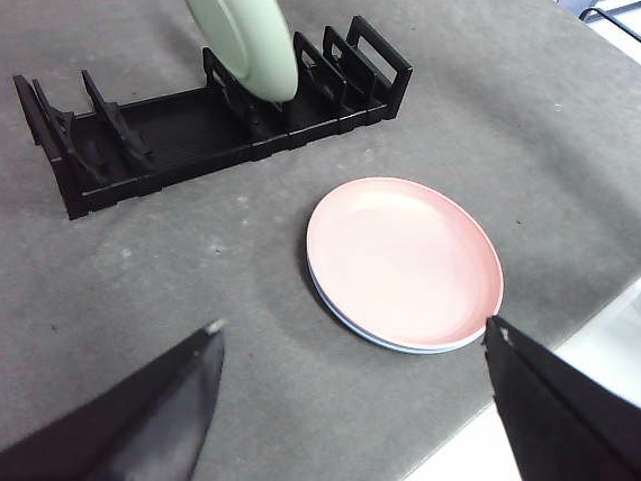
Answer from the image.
### how far ahead of the gripper tips is the pink plate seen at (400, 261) along its axis
Give it in cm.
36.9 centimeters

### Left/right offset of the pink plate with respect to the end effector, in cm?
right by 4.5 centimeters

